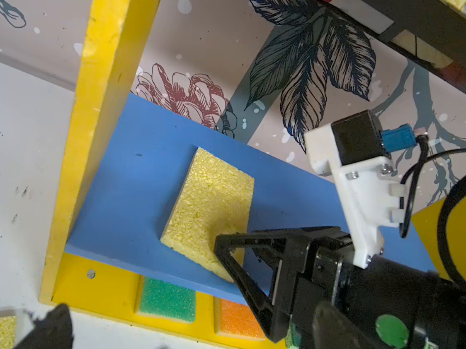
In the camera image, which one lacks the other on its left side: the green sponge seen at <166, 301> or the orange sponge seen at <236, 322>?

The green sponge.

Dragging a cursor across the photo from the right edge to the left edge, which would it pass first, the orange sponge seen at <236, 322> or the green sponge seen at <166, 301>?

The orange sponge.

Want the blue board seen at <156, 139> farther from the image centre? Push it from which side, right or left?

Right.

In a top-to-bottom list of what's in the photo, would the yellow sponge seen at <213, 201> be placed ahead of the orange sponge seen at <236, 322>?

Yes.

